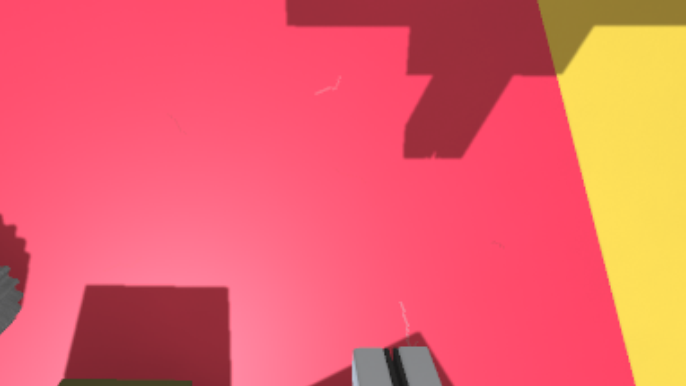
* **forward gap from the gripper tips along the approach axis to the spot at pixel x=424, y=246 (cm):** 4
* **forward gap from the gripper tips along the approach axis to the spot at pixel x=638, y=74 (cm):** 5
* **left/right shift for the spot at pixel x=638, y=74 (cm):** right by 7
* **fingertip-to-spot at pixel x=424, y=246 lateral offset (cm):** right by 2
* **gripper-frame vertical shift to the spot at pixel x=638, y=74 (cm):** up by 5
